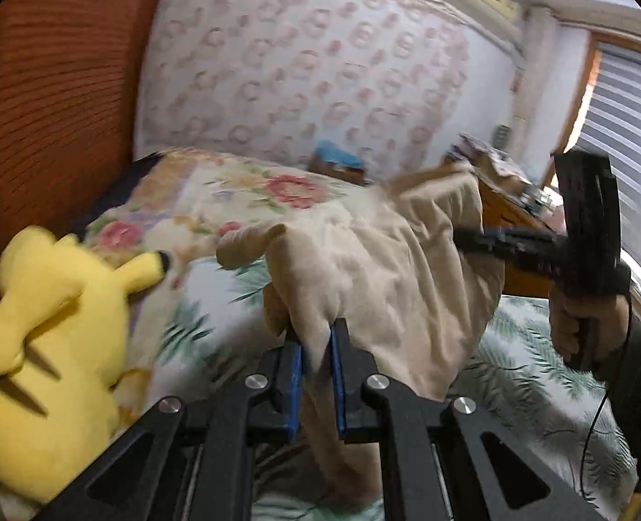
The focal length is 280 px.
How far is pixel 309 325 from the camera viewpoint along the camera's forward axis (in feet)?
0.348

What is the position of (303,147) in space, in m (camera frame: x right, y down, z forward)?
(-0.116, -0.781, 1.856)

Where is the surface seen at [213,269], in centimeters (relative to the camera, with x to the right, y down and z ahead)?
(-9.9, 0.8, 25.1)

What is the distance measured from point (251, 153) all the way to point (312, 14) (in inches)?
41.82

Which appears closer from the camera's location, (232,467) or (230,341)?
(232,467)

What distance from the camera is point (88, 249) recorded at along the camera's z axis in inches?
16.99

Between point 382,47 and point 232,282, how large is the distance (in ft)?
6.457

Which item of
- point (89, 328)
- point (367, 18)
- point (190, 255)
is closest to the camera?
point (89, 328)

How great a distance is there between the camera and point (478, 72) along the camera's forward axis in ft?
5.259

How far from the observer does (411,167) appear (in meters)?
2.039

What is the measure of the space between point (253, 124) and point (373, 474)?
6.364 feet

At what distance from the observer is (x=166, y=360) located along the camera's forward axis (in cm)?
16.8

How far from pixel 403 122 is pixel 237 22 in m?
1.345

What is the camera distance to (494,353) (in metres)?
0.269

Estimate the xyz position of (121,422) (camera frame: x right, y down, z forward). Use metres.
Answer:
(-0.273, 0.226, 0.271)

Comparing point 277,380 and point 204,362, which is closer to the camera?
point 277,380

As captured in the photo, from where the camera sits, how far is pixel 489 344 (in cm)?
28.0

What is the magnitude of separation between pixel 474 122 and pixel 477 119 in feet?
0.131

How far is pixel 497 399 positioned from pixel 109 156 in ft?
3.693

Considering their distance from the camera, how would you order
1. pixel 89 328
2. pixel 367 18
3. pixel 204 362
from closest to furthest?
pixel 204 362, pixel 89 328, pixel 367 18

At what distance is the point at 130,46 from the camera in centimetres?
56.1

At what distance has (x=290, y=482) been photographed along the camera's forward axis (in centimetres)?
12.8

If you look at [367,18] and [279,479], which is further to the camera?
[367,18]
